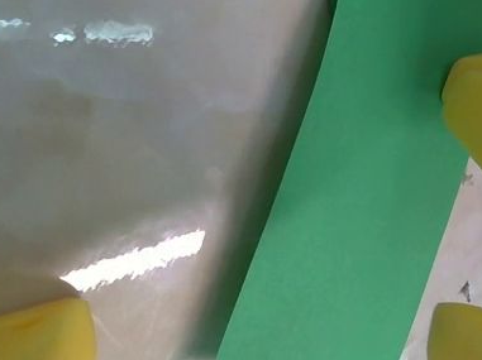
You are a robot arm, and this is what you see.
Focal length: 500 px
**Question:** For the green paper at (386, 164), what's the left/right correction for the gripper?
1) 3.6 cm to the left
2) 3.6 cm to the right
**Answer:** 2

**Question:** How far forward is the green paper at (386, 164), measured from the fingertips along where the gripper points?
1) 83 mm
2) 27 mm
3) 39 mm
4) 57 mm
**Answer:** 4

